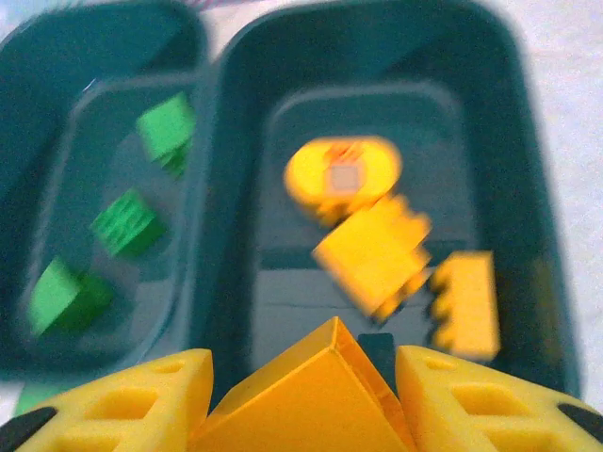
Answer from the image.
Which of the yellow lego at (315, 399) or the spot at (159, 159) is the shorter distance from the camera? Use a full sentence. When the yellow lego at (315, 399) and the spot at (159, 159) are compared by distance to the camera, the closer is the yellow lego at (315, 399).
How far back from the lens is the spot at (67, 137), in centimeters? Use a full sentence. Looking through the camera, the spot at (67, 137) is about 29.6 cm away.
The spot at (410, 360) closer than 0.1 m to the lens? Yep.
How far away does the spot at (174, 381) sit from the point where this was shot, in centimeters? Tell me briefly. The depth of the spot at (174, 381) is 7.2 cm.
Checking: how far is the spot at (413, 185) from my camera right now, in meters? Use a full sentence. In this image, the depth of the spot at (413, 185) is roughly 0.236 m.
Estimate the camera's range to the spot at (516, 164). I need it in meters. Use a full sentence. Looking through the camera, the spot at (516, 164) is about 0.179 m away.
